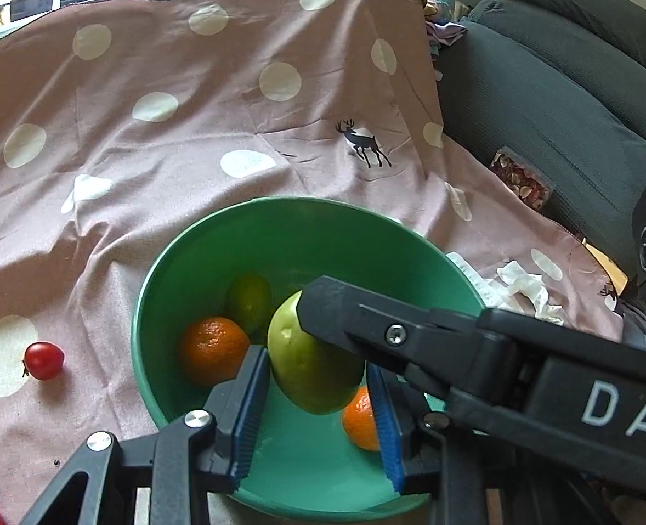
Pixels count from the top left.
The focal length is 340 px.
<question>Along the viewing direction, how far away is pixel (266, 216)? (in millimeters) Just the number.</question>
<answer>226</answer>
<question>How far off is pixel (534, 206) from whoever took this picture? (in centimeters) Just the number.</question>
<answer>48.9</answer>
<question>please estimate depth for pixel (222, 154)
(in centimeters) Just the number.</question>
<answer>38.2</answer>
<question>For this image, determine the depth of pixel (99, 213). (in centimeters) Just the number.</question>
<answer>24.5</answer>
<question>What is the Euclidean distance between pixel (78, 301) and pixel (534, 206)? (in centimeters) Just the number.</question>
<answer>62.2</answer>
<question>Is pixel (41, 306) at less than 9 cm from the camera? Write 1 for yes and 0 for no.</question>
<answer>0</answer>
